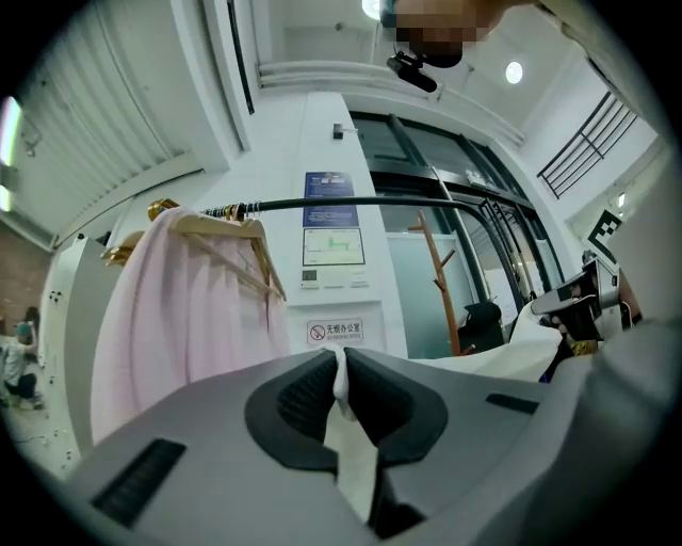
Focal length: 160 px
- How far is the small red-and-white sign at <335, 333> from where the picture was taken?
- Somewhere near 693 millimeters.
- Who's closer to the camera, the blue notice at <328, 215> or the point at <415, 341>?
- The closer one is the blue notice at <328, 215>.
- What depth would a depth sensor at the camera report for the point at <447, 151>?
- I'd say 2232 millimeters.
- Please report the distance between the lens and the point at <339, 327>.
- I'd estimate 701 millimeters.
